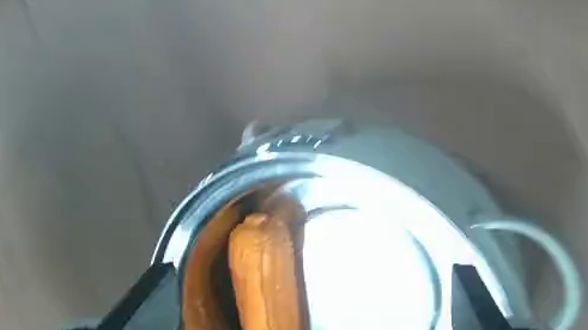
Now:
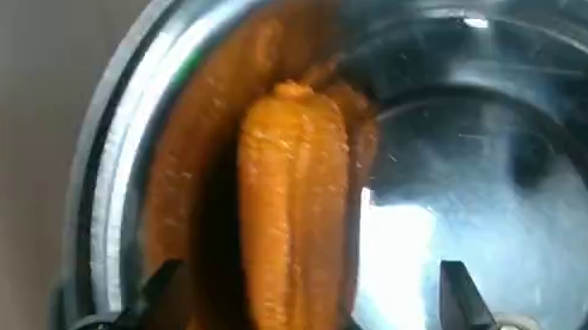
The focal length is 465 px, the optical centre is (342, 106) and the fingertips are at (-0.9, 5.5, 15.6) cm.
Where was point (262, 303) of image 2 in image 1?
out of view
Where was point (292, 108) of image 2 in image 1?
[255, 233]
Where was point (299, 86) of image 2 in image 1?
[259, 216]
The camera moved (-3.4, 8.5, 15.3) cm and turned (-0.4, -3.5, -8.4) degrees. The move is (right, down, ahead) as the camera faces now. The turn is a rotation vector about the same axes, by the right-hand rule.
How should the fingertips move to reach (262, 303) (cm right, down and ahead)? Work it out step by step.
In image 1: out of view, so can't triangulate
Estimated depth ≈ 19.5 cm
Right of the camera = (x - centre x) × depth / focal length = (262 - 342) × 19.5 / 465 = -3.4 cm
Down from the camera = (y - centre y) × depth / focal length = (303 - 106) × 19.5 / 465 = 8.3 cm
Offset = (right, down, depth) - fingertips = (-3.4, 8.3, 19.5) - (-0.9, 5.5, 15.6) = (-2.5, 2.8, 3.9) cm
Would the fingertips close on that exact spot? no
